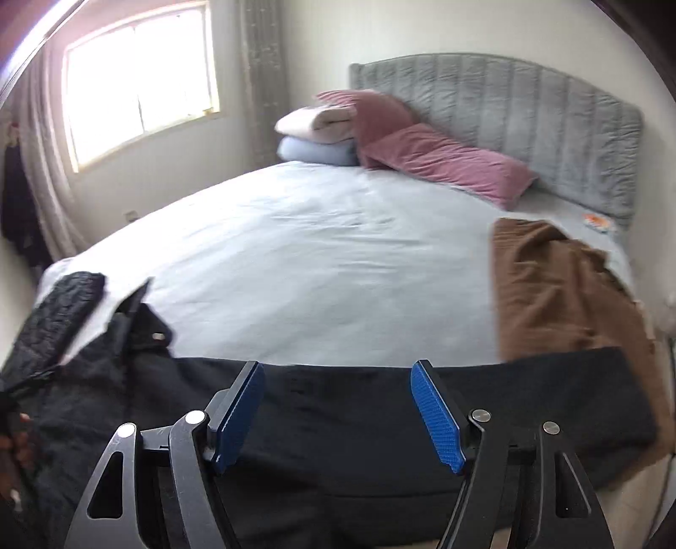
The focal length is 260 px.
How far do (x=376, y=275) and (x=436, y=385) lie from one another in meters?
0.39

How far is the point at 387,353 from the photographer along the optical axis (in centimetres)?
33.8

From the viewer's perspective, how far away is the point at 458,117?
970 millimetres

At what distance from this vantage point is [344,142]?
108.8 centimetres

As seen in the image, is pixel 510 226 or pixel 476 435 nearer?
pixel 476 435

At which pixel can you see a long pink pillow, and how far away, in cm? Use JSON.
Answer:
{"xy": [448, 165], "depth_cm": 85.6}

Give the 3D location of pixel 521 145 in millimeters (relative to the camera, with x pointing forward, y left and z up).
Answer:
(806, -815, 676)

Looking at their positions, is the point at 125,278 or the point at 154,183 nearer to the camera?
the point at 125,278

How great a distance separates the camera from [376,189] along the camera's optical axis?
33.97 inches

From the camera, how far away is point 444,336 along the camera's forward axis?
0.35 m

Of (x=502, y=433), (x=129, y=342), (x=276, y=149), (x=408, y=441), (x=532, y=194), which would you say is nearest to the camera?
(x=502, y=433)

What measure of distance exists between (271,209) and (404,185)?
490 mm

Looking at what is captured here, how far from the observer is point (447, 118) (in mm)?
1014

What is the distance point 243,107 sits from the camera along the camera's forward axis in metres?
1.74

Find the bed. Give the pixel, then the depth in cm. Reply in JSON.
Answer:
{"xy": [317, 262], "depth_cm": 51.7}

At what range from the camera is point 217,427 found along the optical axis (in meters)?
0.07

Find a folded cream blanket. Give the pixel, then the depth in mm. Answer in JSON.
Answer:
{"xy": [313, 120], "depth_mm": 992}

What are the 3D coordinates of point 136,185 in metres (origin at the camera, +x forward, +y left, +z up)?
(1.473, 1.608, 0.884)

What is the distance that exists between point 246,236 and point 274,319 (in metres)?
0.34

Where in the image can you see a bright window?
[140,85]

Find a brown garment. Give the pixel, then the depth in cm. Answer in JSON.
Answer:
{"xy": [562, 292], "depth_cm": 33.3}

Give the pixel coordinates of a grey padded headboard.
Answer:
(528, 114)

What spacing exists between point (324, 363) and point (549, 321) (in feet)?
1.09
